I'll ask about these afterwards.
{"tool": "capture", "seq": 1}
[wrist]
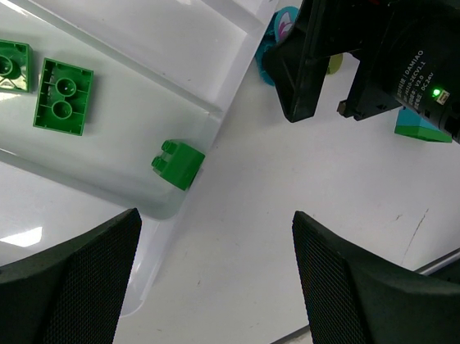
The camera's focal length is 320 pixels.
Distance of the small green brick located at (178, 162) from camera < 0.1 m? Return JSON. {"value": false}
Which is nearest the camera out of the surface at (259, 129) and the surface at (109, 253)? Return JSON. {"value": "surface at (109, 253)"}
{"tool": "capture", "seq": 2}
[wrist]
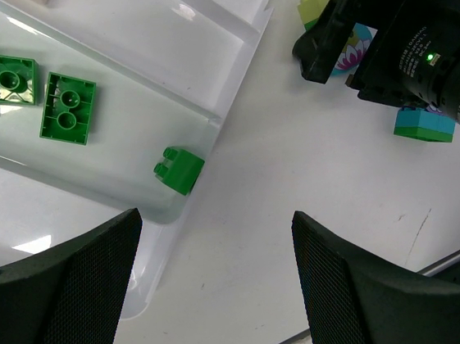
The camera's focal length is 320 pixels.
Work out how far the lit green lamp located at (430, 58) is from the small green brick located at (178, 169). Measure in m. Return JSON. {"value_m": 0.189}
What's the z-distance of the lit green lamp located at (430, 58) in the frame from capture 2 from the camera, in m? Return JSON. {"value_m": 0.204}
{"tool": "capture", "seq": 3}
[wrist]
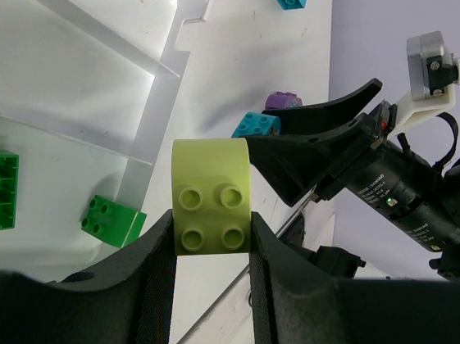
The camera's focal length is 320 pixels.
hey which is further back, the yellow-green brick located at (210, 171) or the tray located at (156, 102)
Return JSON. {"value": "tray"}
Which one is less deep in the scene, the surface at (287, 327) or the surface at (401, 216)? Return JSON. {"value": "surface at (287, 327)"}
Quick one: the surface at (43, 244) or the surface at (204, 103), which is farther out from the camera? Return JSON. {"value": "surface at (204, 103)"}
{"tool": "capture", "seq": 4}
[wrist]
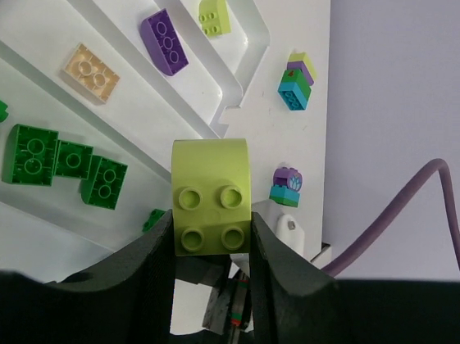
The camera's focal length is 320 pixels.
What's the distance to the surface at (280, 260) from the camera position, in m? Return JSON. {"value_m": 0.089}
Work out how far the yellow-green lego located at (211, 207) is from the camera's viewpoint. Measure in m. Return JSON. {"value_m": 0.130}
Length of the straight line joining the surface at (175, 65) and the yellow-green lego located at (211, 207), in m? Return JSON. {"value_m": 0.284}
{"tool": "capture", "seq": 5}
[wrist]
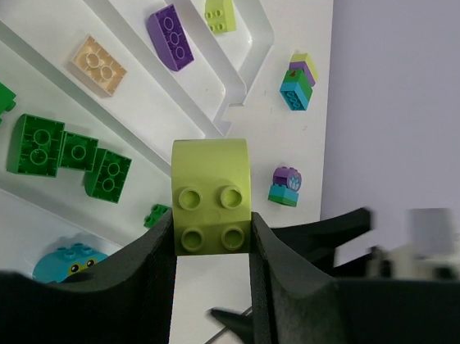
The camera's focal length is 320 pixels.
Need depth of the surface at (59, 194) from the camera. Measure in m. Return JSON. {"value_m": 0.296}
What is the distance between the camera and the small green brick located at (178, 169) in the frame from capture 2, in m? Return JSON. {"value_m": 0.255}
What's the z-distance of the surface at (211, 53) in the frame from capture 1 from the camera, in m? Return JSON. {"value_m": 0.284}
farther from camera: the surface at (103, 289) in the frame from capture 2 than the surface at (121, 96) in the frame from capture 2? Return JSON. {"value": false}
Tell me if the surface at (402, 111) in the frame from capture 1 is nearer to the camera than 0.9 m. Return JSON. {"value": true}
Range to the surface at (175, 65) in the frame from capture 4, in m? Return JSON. {"value_m": 0.372}
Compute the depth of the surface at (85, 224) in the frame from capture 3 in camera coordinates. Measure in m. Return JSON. {"value_m": 0.262}
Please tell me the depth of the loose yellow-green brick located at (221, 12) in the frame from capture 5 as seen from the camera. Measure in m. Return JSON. {"value_m": 0.406}
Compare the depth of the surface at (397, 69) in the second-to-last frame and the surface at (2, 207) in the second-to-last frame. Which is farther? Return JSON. {"value": "surface at (397, 69) in the second-to-last frame"}
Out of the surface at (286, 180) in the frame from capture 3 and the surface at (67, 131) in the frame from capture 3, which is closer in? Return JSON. {"value": "surface at (67, 131) in the frame from capture 3"}
